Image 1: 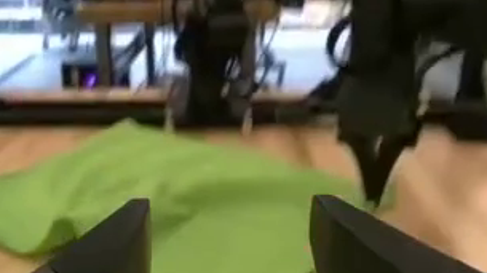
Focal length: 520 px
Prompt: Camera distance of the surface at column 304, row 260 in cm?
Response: ~44 centimeters

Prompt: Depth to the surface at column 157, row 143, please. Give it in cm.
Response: ~64 centimeters

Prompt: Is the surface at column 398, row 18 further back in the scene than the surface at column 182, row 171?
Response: no

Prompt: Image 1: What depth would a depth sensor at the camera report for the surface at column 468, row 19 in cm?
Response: ~39 centimeters

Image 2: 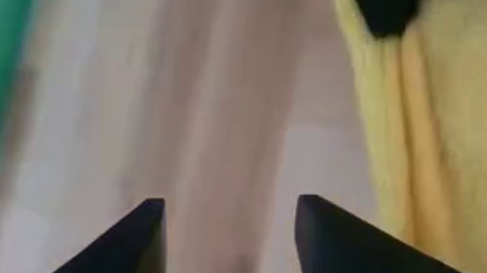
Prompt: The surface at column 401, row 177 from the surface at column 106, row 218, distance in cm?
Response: ~14 centimeters

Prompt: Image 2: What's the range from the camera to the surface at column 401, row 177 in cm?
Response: ~16 centimeters

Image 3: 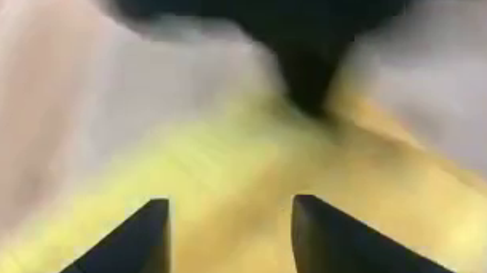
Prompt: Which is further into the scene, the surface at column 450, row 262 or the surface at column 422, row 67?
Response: the surface at column 422, row 67

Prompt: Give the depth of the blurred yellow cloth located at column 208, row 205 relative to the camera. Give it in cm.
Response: ~18 centimeters

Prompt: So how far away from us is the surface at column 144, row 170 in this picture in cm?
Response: ~18 centimeters

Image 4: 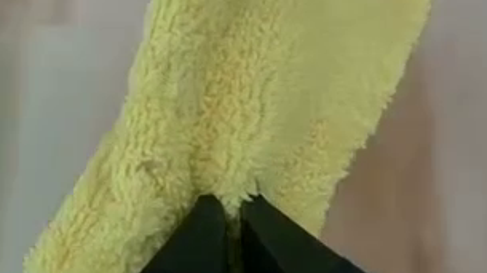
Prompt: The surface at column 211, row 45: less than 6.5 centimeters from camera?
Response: no

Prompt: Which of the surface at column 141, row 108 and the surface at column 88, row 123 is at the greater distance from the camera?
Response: the surface at column 88, row 123

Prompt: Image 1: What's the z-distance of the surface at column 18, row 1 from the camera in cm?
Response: ~382 centimeters

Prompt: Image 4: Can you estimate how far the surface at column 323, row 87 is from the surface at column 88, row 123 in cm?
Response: ~12 centimeters

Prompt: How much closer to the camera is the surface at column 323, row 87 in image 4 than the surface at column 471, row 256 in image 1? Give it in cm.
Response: 33 centimeters

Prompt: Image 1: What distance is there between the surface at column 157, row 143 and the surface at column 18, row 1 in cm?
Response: ~374 centimeters

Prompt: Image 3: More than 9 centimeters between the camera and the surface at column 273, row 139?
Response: yes

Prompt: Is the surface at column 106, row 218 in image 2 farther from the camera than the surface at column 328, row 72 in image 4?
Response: yes

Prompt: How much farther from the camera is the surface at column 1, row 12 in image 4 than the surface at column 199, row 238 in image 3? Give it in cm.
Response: 8 centimeters

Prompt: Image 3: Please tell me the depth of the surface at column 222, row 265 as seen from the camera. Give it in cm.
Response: ~17 centimeters

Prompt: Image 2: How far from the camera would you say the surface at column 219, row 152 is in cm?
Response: ~22 centimeters

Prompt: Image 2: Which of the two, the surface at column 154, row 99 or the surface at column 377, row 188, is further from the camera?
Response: the surface at column 154, row 99

